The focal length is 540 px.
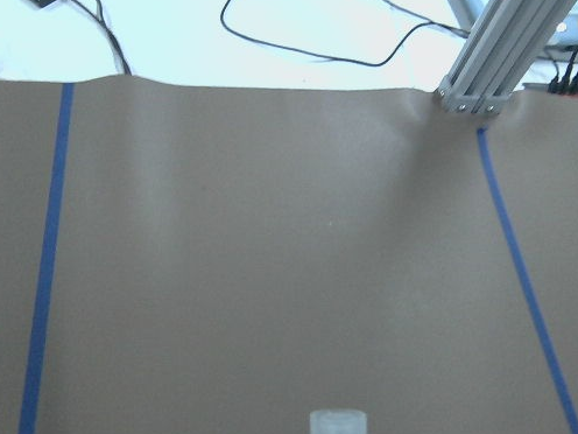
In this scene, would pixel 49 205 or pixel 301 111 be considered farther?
pixel 301 111

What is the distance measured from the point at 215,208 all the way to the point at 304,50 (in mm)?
356

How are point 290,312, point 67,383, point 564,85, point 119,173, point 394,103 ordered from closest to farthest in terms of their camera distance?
point 67,383
point 290,312
point 119,173
point 394,103
point 564,85

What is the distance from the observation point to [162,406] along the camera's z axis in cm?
37.7

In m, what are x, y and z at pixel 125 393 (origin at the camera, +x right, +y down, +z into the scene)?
(-0.114, 0.123, 0.378)

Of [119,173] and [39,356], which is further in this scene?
[119,173]

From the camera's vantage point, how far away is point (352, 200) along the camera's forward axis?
490mm

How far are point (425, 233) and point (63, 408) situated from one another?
321mm

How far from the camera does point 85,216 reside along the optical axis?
442 mm

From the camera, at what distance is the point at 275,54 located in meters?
0.722

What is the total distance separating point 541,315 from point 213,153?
32.1 cm

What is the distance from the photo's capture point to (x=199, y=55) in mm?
699

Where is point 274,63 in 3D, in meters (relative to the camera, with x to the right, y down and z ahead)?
(-0.019, -0.201, 0.713)

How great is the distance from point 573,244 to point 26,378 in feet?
1.560

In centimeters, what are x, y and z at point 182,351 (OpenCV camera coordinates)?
(-7.8, 9.9, 39.9)

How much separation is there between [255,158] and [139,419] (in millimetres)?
241

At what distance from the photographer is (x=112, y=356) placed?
0.389 m

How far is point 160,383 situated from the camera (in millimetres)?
385

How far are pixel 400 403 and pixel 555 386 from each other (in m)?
0.133

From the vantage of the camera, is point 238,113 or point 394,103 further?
point 394,103

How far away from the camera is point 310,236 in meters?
0.464

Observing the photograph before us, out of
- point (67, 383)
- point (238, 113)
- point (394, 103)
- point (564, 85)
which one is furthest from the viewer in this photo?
point (564, 85)

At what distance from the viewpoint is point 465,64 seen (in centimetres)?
51.5
